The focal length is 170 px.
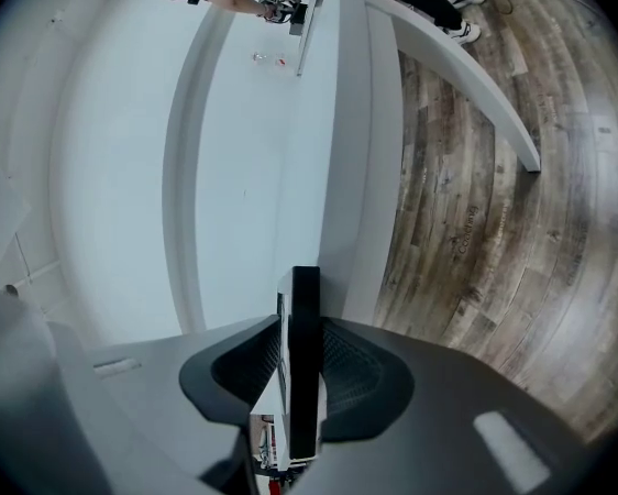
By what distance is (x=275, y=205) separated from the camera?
99.8 centimetres

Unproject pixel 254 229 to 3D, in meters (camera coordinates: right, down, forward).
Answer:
(-0.346, -0.114, 1.020)

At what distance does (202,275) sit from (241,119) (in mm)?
1059

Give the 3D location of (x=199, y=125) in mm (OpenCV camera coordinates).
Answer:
(-664, -735, 750)

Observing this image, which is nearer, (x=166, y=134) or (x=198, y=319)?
(x=166, y=134)

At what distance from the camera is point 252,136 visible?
843 mm

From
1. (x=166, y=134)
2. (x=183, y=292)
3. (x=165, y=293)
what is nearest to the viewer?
(x=166, y=134)

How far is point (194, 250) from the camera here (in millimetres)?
981

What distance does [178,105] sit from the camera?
1.944 feet

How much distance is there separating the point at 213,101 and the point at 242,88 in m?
0.195

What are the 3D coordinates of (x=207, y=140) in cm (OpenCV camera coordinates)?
(-61.2, -64.3, 79.1)

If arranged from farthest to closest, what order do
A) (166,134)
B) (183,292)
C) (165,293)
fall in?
(183,292) > (165,293) > (166,134)

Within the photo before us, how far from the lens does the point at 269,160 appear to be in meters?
0.908

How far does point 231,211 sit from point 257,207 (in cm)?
16.9

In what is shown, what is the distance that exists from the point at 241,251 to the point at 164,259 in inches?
19.57

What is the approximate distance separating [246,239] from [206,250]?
294 millimetres

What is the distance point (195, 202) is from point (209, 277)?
0.521 m

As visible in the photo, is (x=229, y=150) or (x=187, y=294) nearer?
(x=229, y=150)

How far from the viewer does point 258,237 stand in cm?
104.0

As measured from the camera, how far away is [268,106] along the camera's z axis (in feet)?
2.619

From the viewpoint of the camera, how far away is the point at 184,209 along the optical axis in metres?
0.890

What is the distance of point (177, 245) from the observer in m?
0.930

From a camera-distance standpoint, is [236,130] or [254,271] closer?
[236,130]
